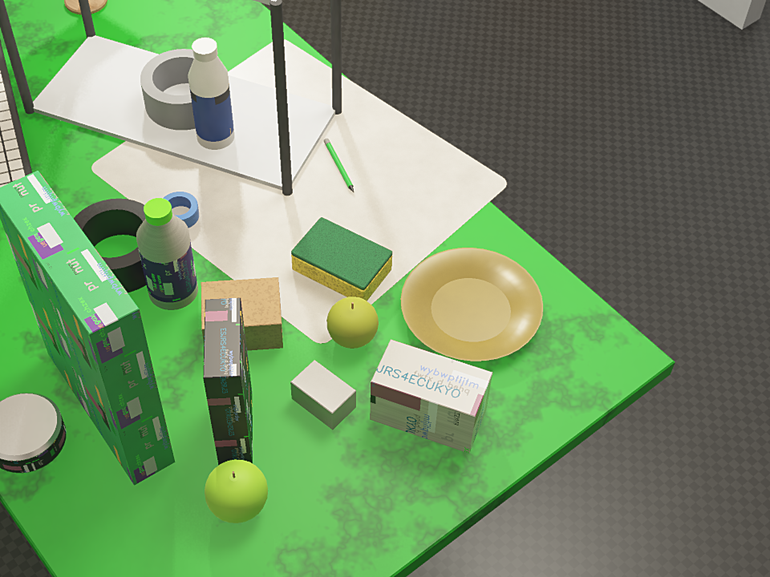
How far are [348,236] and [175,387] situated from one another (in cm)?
27.8

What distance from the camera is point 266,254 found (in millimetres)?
1461

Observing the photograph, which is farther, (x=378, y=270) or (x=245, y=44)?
(x=245, y=44)

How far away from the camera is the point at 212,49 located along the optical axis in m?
1.45

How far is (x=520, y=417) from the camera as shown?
4.345 ft

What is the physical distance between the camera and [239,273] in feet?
4.73

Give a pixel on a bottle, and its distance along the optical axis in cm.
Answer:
(166, 256), 132.8 cm

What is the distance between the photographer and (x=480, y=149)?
96.19 inches

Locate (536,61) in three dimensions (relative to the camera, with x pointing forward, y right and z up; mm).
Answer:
(2615, 336, 503)

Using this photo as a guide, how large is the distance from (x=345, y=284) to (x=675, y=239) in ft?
3.60

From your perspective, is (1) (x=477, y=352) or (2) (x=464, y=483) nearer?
(2) (x=464, y=483)

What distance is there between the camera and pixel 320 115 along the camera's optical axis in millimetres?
1603

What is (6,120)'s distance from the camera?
1573 millimetres

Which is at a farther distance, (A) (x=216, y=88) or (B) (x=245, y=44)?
(B) (x=245, y=44)

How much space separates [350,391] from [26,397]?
0.35 meters

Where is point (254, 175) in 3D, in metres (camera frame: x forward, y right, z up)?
(1.532, -0.169, 0.147)

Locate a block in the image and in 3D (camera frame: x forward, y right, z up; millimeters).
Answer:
(323,394), at (1295, -67, -116)

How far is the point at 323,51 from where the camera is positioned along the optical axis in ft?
8.59

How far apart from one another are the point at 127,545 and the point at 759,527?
113.5cm
